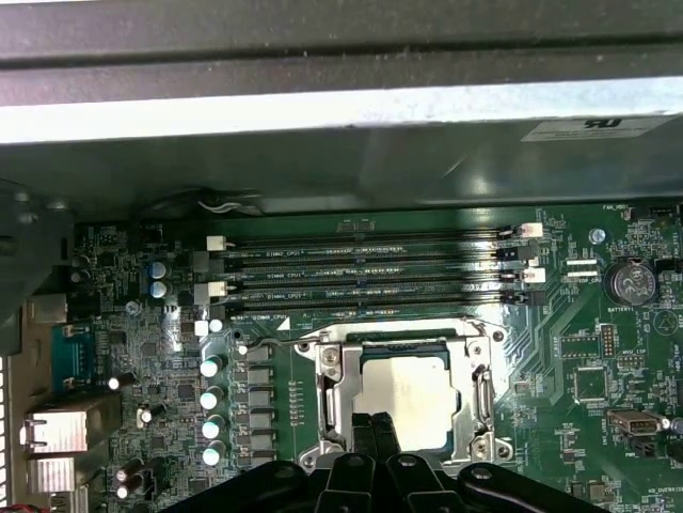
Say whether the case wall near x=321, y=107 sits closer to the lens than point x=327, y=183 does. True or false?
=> True.
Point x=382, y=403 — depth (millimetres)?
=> 195
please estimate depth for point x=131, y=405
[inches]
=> 8.0
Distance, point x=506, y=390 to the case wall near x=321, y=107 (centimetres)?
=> 18.8
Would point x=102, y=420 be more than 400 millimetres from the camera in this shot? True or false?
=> False.
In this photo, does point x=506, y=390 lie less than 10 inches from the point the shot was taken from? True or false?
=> True.
